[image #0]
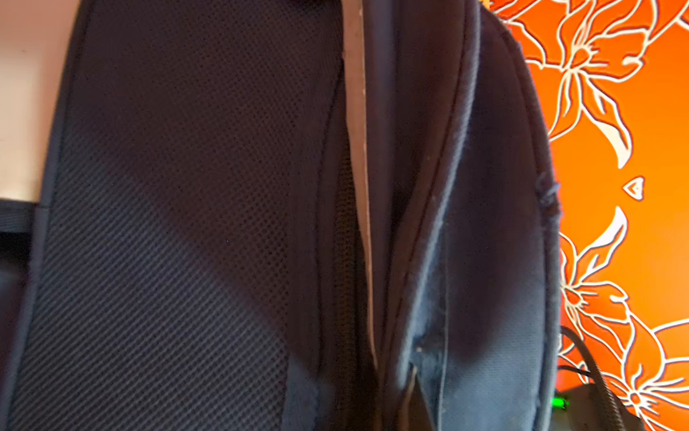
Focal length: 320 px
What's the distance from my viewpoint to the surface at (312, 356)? That's 104 mm.
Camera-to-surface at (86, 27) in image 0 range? Close to 120 mm.
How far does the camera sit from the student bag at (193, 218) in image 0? Around 111 mm.
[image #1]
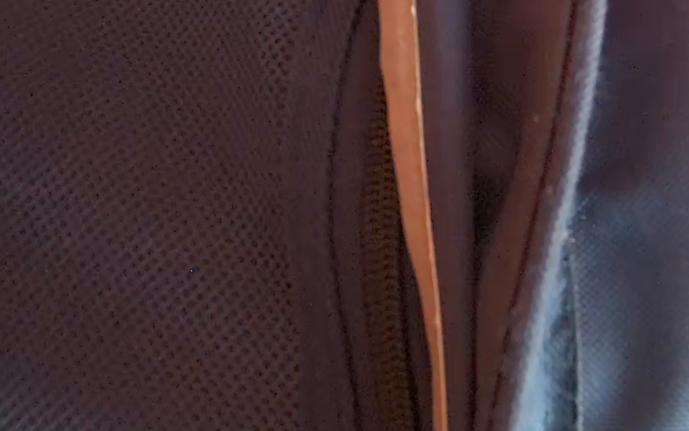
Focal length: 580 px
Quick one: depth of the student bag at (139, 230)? It's roughly 118 mm from the lens.
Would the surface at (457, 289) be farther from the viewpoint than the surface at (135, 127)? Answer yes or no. no
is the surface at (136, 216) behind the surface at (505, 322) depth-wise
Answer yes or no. yes
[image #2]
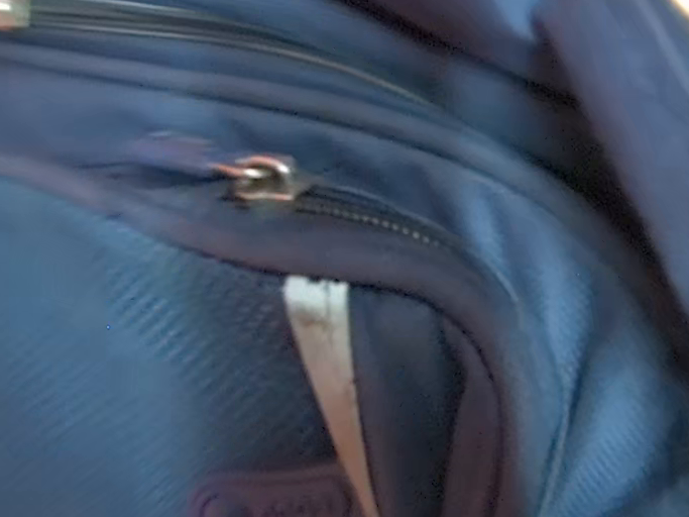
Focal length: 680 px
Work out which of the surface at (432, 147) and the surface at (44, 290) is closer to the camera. Pretty sure it's the surface at (432, 147).
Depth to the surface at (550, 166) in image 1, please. The camera is 81 mm from the surface at (550, 166) in image 1.
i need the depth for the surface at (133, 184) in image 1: Its depth is about 120 mm.
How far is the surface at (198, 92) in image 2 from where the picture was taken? Maybe 126 mm.
